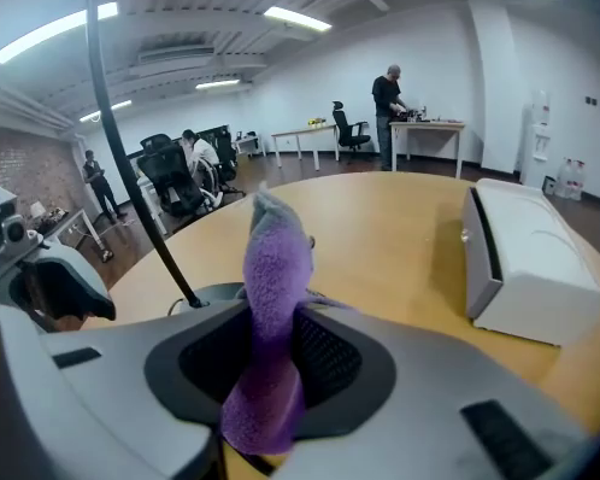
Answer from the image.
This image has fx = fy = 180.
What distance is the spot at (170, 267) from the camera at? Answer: 15.6 centimetres
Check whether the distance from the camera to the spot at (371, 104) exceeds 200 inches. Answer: Nope
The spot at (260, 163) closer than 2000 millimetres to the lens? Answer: Nope
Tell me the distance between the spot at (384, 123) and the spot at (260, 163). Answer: 309.2 centimetres
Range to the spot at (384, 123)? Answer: 210.4 centimetres
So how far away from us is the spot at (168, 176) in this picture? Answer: 136.0 centimetres
